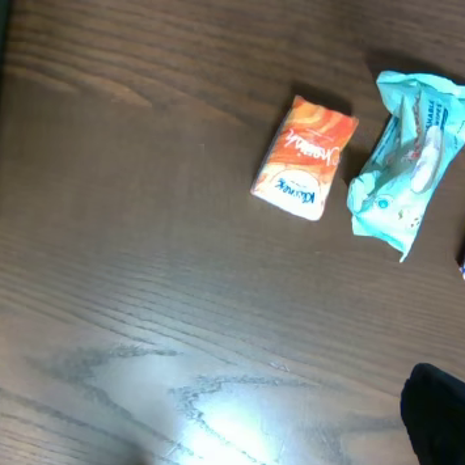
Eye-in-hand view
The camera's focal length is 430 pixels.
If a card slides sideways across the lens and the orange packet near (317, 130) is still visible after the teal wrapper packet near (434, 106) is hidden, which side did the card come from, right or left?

right

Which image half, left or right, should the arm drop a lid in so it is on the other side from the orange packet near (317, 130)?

left

